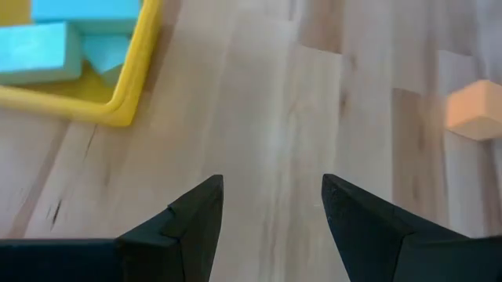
Query: does the gripper need to shift left to line up with the yellow bin at pixel 110,109
(A) No (B) Yes
Result: B
Query: Align with the teal block at pixel 41,49: left or right?
(A) left (B) right
Result: A
Query: I need the approach-axis distance from the fingertips to the teal block at pixel 41,49.
(A) 5.7 cm (B) 13.4 cm (C) 8.7 cm (D) 3.7 cm
Result: A
Query: Advance the TCP 3 cm along its approach direction: would it remain short of the yellow bin at pixel 110,109?
(A) No (B) Yes
Result: A
